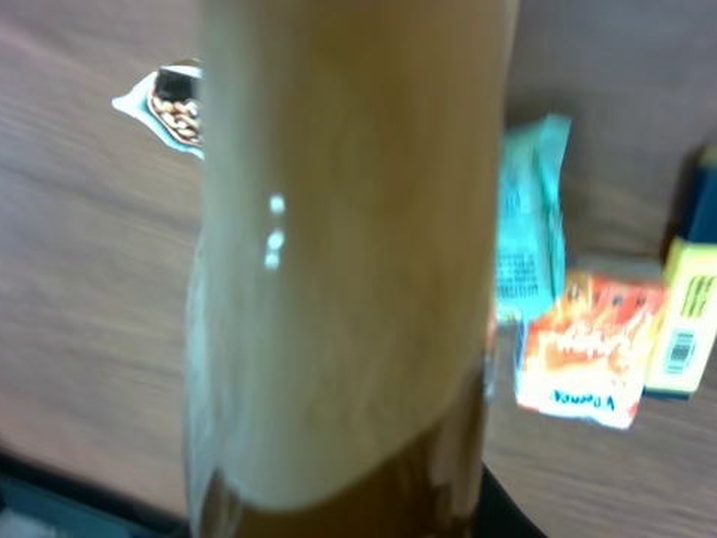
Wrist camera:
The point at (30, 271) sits 31.0 centimeters from the camera.
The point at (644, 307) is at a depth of 19.3 centimeters.
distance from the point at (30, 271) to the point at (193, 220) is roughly 13.6 centimeters
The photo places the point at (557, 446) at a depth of 26.7 centimeters.
